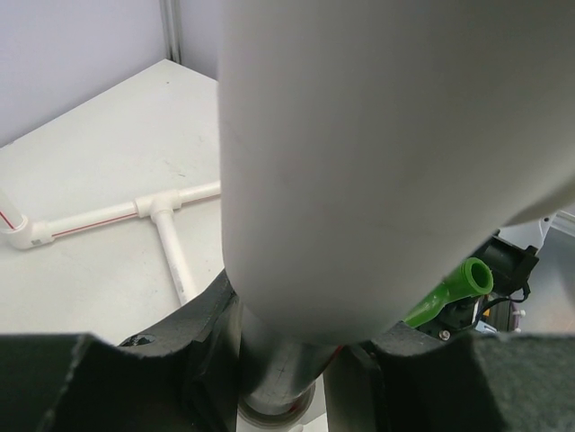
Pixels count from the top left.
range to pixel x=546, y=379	3 cm.
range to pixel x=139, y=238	53 cm.
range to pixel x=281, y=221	6 cm.
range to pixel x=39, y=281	47 cm.
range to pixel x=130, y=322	45 cm.
